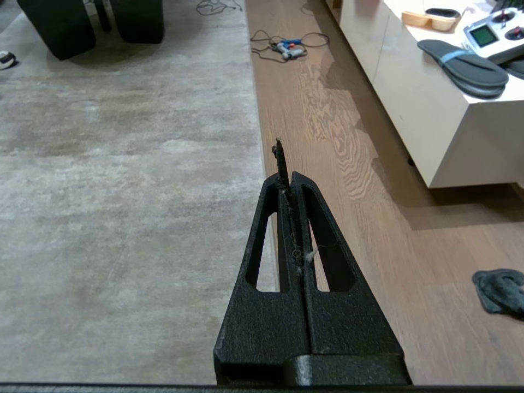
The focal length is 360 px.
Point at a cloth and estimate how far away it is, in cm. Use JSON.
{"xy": [506, 295], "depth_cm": 86.2}
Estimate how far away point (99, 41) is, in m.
1.911
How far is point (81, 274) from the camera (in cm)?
97.9
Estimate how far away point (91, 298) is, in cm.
93.3
